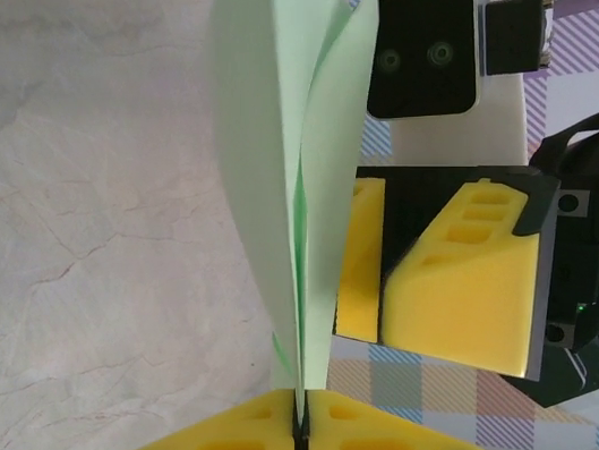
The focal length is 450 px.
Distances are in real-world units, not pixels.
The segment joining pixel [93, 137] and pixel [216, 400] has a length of 10.0 in.
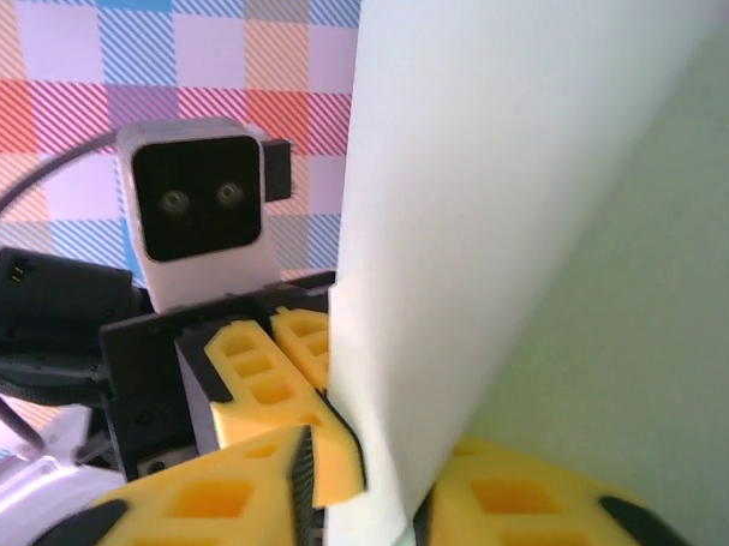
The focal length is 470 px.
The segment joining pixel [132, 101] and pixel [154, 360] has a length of 21.2 in.
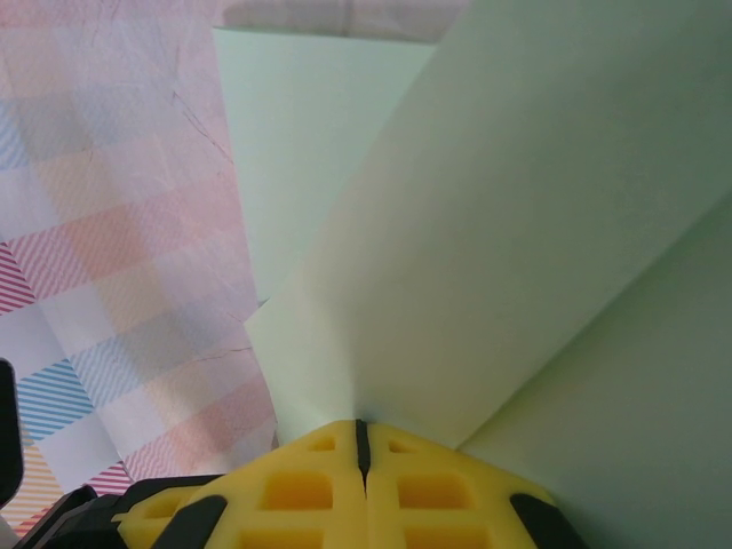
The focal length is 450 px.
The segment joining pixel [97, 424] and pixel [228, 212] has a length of 25.5 in.
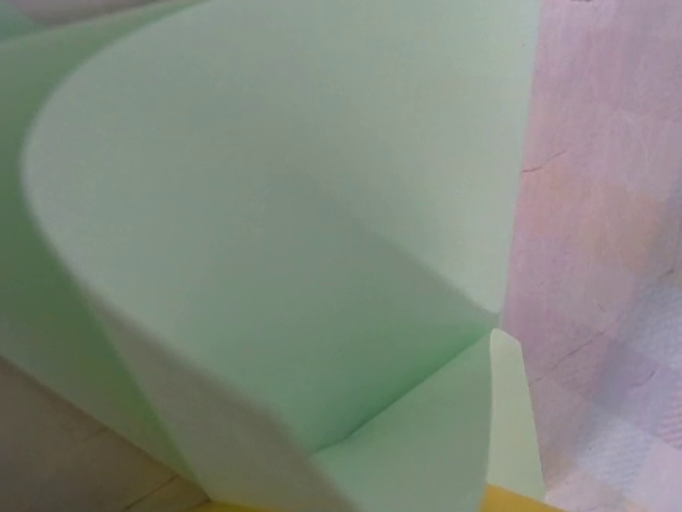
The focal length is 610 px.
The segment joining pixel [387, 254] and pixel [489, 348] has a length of 1.4 in.
